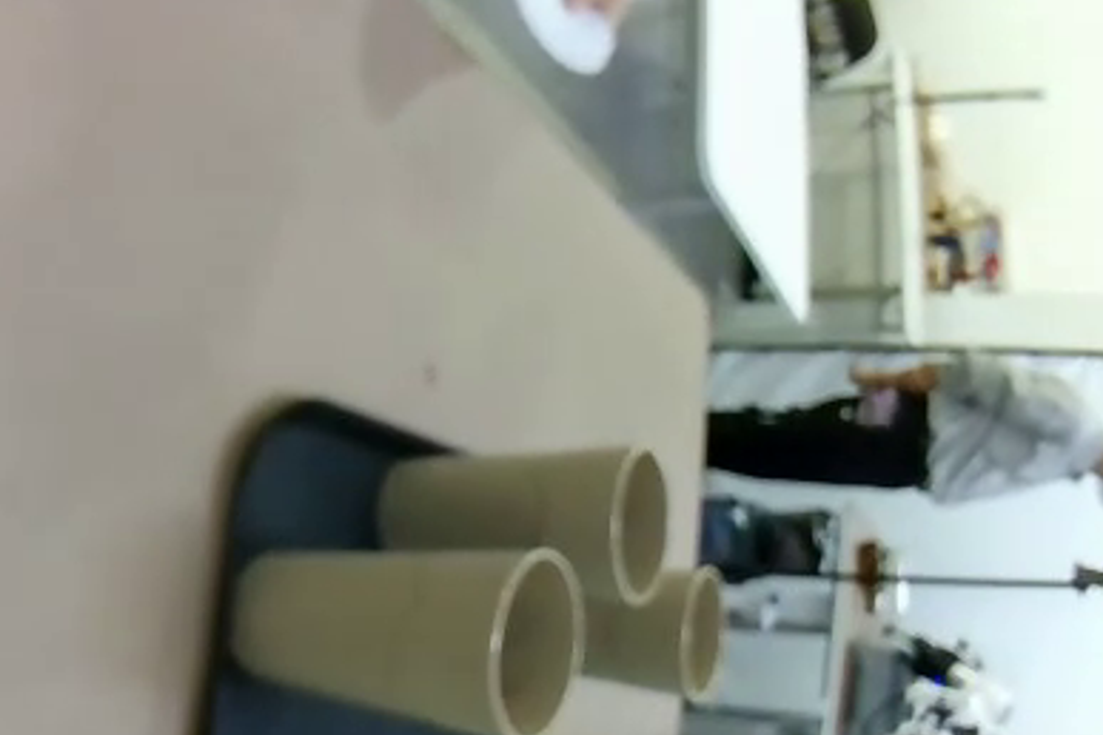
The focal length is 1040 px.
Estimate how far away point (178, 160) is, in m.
0.48
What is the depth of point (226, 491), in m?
0.52
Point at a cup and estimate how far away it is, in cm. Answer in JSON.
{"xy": [454, 639], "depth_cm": 43.6}
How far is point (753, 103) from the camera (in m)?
1.45
